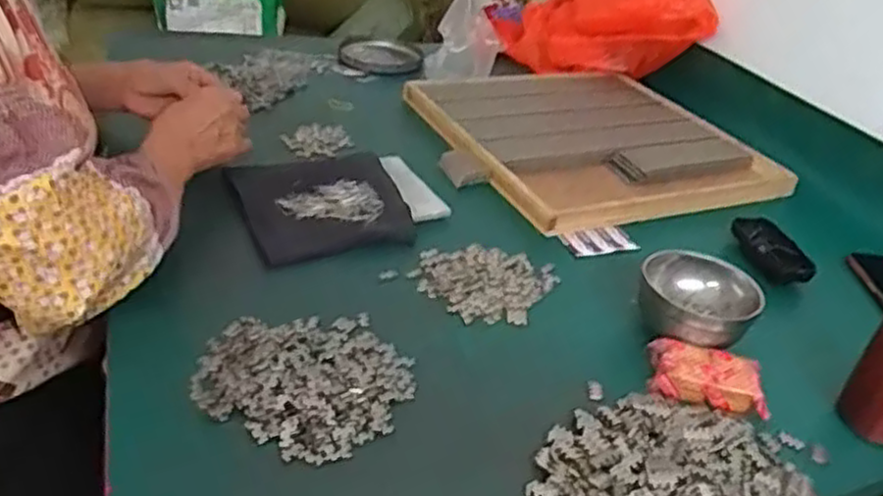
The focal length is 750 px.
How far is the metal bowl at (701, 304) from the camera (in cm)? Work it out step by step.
Opposite edges: (638, 300), (766, 300)
Real size: about 12.0 cm
Apparent size = 766 - 638 = 128 px
Depth = focal length * real size / apparent size = 750 * 12.0 / 128 = 70.3 cm
